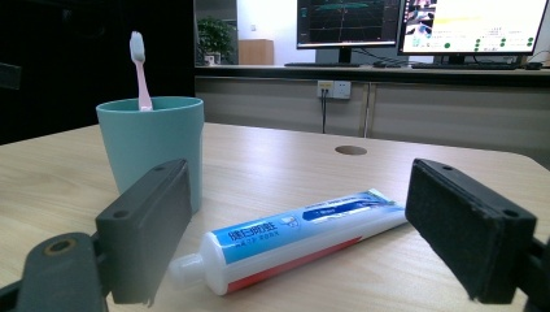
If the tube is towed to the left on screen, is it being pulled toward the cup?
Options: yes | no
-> yes
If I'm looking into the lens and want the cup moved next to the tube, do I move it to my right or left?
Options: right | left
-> left
